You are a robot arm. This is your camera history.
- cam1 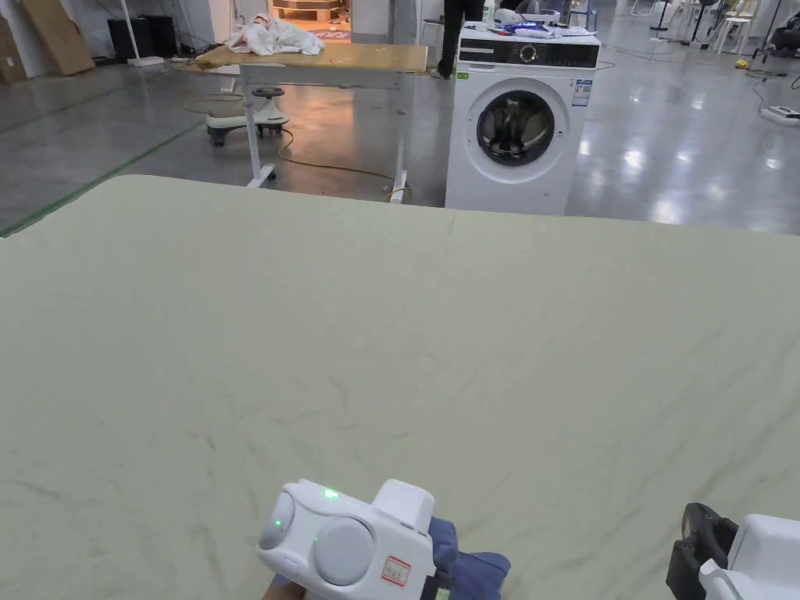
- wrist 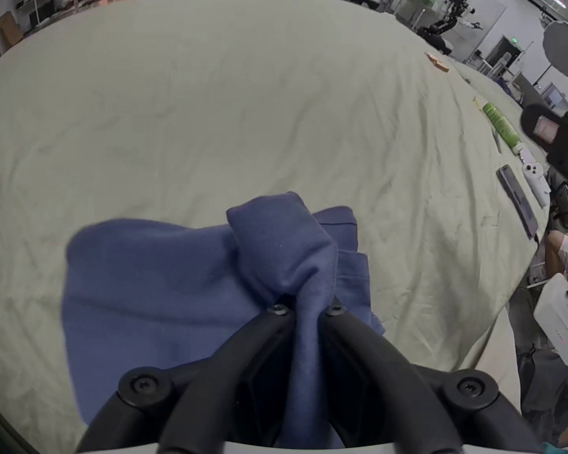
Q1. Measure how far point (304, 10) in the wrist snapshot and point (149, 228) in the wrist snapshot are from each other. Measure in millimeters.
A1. 694

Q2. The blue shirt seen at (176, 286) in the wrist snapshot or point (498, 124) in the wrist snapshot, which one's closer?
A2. blue shirt seen at (176, 286) in the wrist snapshot

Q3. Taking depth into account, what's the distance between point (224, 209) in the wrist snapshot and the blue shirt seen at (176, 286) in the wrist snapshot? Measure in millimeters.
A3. 82

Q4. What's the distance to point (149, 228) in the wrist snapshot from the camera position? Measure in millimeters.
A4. 151

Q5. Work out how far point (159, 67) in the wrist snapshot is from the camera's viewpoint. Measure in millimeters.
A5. 236

